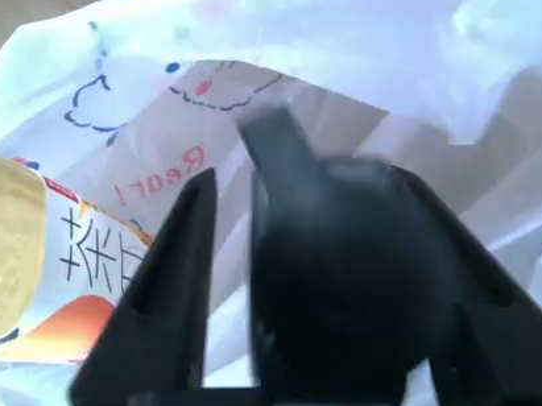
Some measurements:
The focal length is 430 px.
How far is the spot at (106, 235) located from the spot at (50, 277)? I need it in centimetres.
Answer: 3.1 centimetres
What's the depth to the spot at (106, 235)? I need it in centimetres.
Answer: 15.5 centimetres
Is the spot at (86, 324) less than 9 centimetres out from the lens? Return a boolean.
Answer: False
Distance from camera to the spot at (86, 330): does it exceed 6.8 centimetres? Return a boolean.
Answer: True
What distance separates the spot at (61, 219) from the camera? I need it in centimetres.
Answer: 13.3 centimetres
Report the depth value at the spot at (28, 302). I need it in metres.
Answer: 0.122 metres
